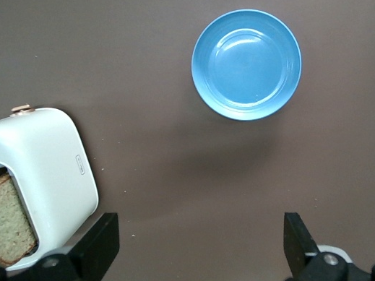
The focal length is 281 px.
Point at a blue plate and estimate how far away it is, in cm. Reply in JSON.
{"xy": [246, 64], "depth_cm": 52.4}
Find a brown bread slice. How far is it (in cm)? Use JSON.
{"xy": [7, 220], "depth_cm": 37.6}
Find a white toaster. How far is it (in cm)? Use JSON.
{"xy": [48, 174], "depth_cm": 42.8}
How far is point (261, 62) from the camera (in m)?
0.522
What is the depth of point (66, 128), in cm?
50.4
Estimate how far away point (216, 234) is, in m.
0.594
